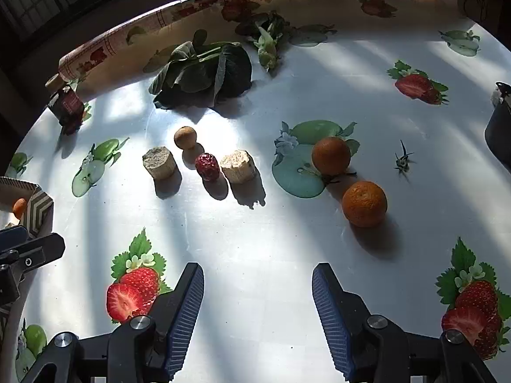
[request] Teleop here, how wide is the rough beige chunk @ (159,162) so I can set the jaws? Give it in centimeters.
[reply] 2.8 cm
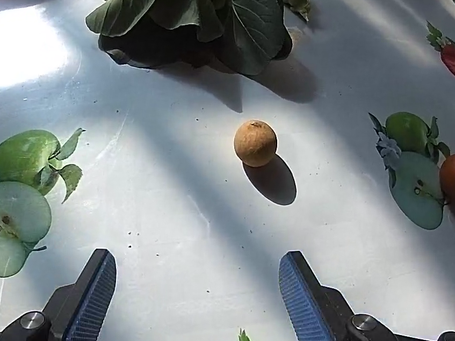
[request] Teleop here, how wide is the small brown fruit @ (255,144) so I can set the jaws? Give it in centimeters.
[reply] 2.4 cm
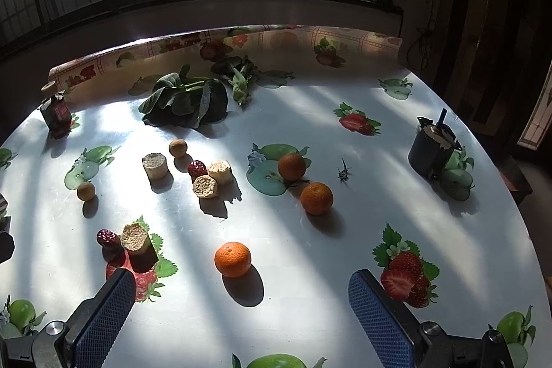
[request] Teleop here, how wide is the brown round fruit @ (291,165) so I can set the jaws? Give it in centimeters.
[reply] 3.1 cm
